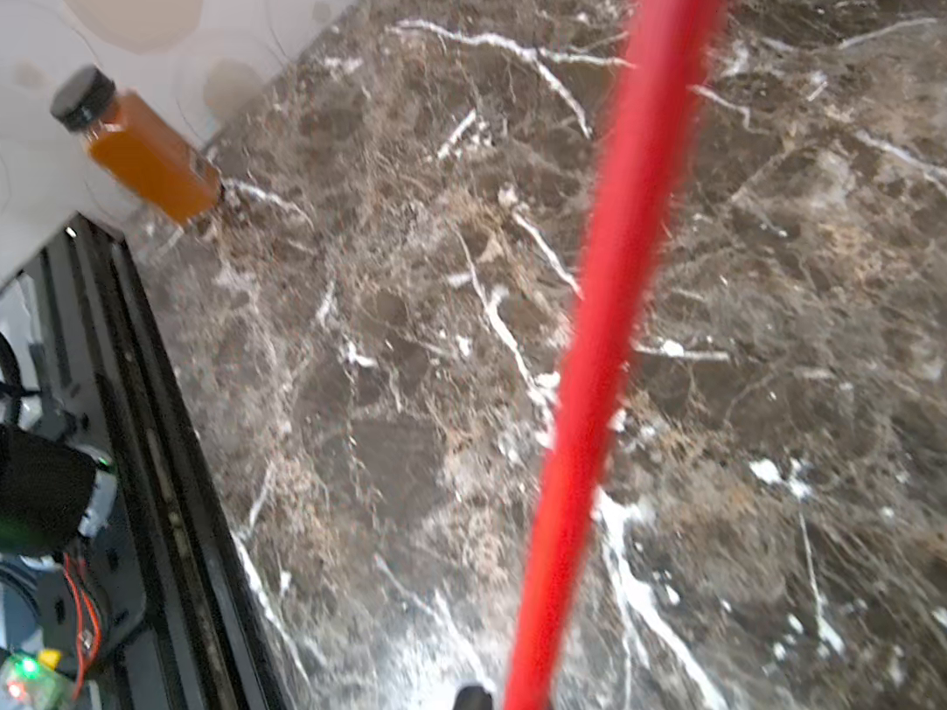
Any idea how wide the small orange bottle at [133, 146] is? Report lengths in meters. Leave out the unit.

0.050

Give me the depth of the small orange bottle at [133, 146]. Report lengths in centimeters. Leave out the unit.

40.3

